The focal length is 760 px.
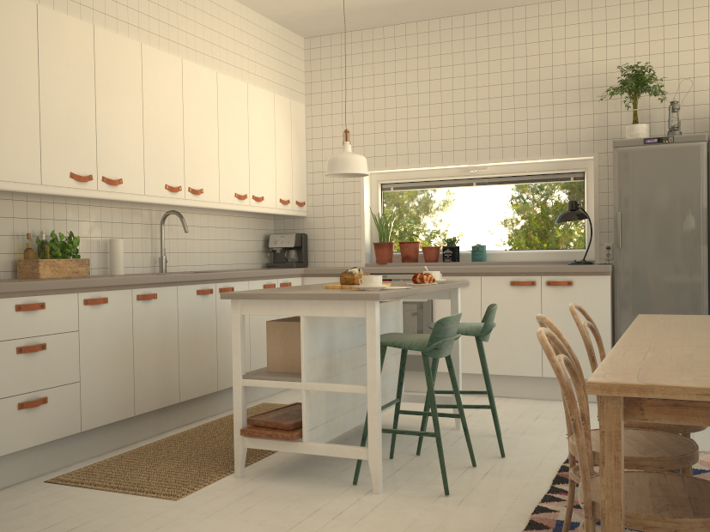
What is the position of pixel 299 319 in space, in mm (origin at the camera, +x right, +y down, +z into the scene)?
(-269, 259, 3665)

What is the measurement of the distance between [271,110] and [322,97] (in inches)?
25.5

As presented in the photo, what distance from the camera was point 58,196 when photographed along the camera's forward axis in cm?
439

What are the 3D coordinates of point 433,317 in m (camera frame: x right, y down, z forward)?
(0.57, 0.38, 5.54)

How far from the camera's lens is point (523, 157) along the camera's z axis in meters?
5.81

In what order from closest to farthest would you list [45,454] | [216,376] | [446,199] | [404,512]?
[404,512]
[45,454]
[216,376]
[446,199]

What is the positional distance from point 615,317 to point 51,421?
3.52m

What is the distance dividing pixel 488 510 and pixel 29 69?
3.01 m

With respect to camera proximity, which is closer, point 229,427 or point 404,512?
point 404,512

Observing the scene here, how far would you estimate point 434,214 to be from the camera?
20.6 feet

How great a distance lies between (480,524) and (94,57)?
3.16m

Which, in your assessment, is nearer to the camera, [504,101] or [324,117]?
[504,101]

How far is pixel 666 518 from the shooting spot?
1.72 m

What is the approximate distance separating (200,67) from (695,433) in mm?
3816

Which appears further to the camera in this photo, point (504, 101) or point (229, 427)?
point (504, 101)

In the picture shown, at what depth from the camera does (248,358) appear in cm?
522

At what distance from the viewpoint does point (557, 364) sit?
1.83 meters

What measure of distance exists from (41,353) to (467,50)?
13.0 ft

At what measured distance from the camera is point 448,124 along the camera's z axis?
6.04 m

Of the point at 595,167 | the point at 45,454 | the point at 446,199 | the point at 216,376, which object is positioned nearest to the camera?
the point at 45,454

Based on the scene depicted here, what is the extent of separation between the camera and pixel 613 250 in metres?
5.56

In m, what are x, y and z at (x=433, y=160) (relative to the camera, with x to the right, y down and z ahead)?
(0.63, -0.84, 6.09)

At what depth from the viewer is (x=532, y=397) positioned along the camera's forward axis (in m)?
5.32
